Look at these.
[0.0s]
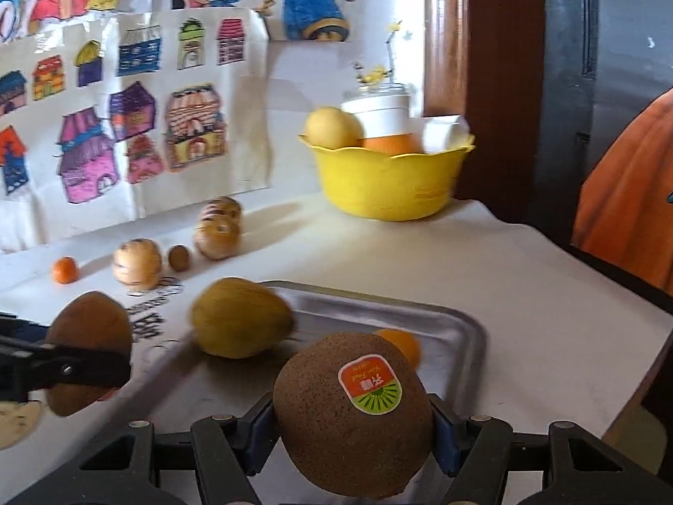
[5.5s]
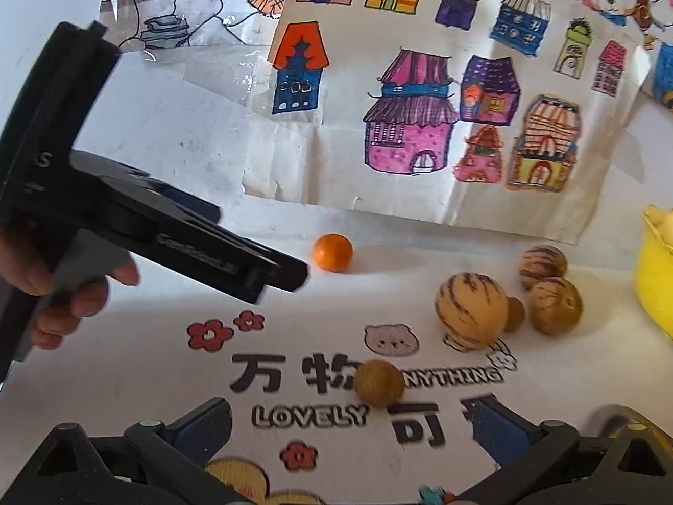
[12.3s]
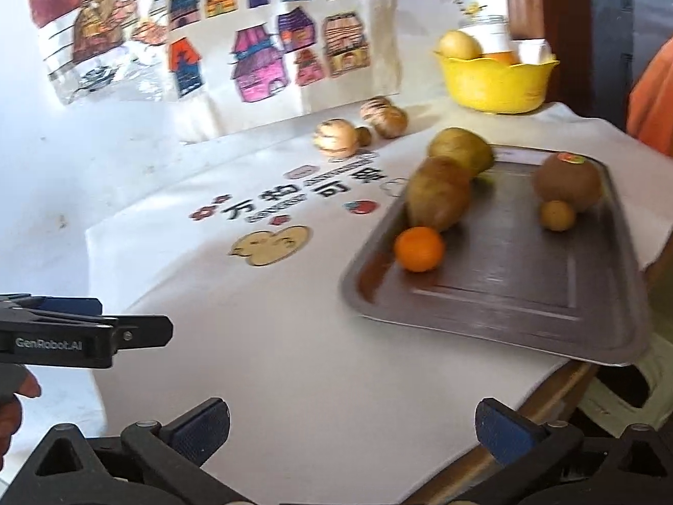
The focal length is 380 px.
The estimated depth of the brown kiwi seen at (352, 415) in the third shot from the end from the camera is 104 mm.
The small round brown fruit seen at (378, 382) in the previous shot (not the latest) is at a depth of 209 mm.
